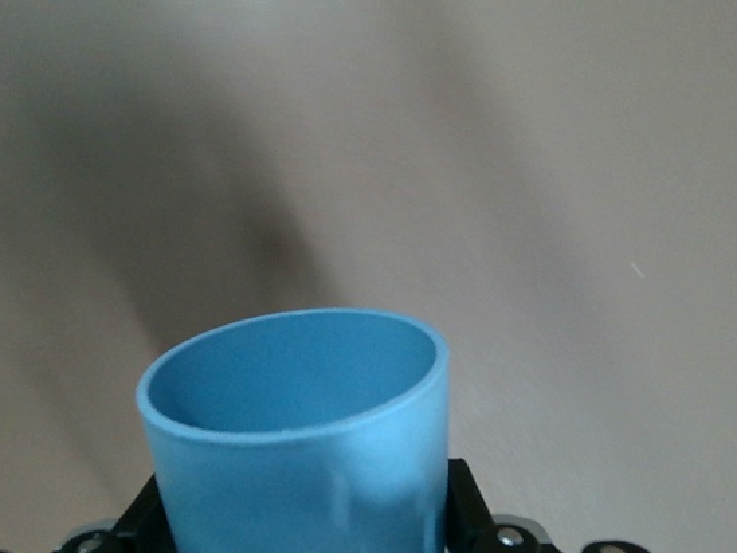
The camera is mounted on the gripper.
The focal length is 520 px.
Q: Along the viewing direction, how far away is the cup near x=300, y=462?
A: Somewhere near 4.4 in.
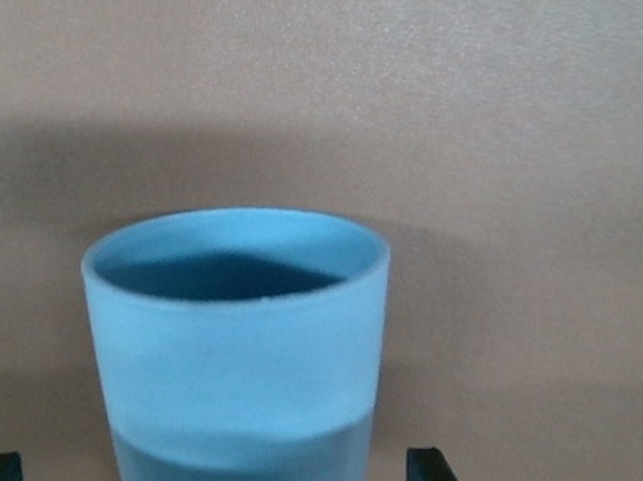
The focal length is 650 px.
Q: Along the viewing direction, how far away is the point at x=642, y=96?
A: Somewhere near 8.0 in.
